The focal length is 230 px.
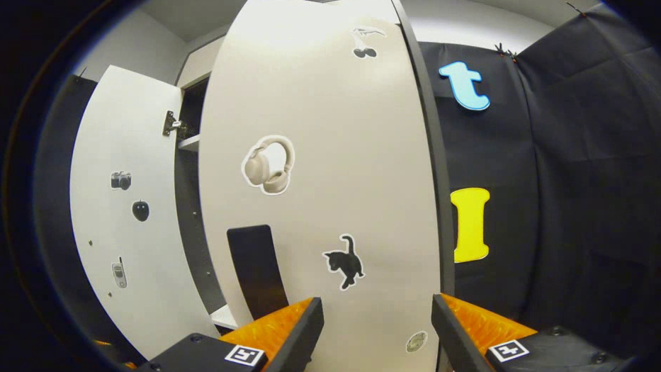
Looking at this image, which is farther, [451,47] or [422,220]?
[451,47]

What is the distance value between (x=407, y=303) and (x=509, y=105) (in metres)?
0.975

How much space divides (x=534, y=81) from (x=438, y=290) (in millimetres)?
1078

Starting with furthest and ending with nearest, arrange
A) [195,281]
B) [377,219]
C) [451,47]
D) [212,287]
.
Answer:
1. [451,47]
2. [212,287]
3. [195,281]
4. [377,219]

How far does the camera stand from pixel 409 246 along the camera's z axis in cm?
24.4

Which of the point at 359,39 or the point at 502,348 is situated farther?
the point at 359,39

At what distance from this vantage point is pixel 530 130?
65.7 centimetres

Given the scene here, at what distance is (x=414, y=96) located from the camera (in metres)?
0.263

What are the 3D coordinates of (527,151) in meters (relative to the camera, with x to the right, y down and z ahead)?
(0.789, -0.182, 0.656)

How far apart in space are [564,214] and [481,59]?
86.0cm

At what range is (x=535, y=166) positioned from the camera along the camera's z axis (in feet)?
2.116

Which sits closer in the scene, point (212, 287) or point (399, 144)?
point (399, 144)

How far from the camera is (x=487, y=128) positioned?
0.689 metres

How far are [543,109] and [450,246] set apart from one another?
0.904 meters

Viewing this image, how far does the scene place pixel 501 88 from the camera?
0.694 m

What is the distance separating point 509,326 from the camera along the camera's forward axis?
6.0 cm

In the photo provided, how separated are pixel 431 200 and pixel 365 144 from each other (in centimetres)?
11.1

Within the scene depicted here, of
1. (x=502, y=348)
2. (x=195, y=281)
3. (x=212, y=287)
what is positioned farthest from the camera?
(x=212, y=287)

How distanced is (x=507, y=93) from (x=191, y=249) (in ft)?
4.158

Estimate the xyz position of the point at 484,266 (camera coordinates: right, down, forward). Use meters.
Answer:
(0.554, 0.337, 0.641)

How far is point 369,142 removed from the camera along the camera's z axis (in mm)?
242

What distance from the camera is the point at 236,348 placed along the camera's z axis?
0.219 ft

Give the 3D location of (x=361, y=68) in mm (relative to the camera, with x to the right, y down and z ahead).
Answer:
(32, -168, 247)
